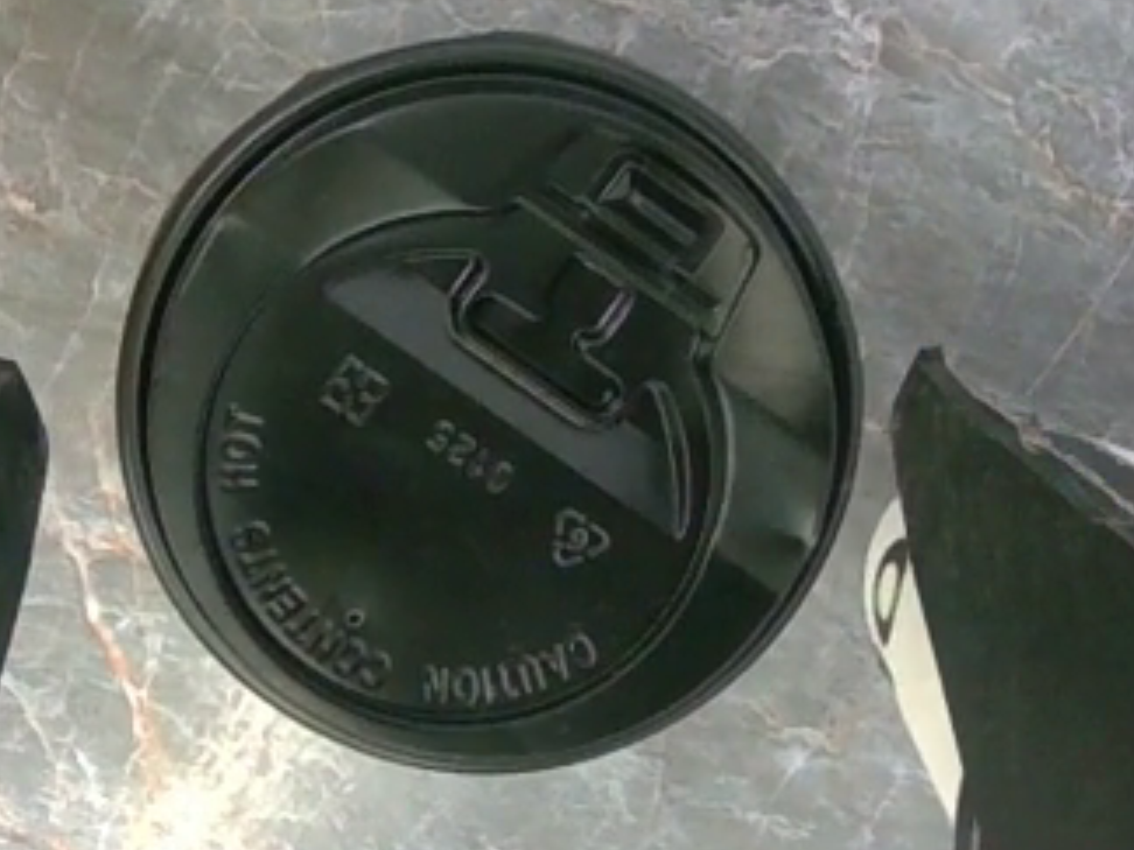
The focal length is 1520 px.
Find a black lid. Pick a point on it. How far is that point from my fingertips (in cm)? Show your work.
Where the fingertips would meet: at (466, 400), depth ≈ 15.0 cm
Black lid: at (491, 400), depth ≈ 17.7 cm
Ahead = object depth - fingertip depth = 17.7 - 15.0 = 2.7 cm
Right of the fingertips ≈ 0.3 cm
Down from the fingertips ≈ 0.3 cm
Distance = √(ahead² + right² + down²) = √(2.7² + 0.3² + 0.3²) = 2.7 cm
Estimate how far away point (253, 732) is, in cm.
29.8
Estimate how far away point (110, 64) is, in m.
0.29
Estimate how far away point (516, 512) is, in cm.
17.9
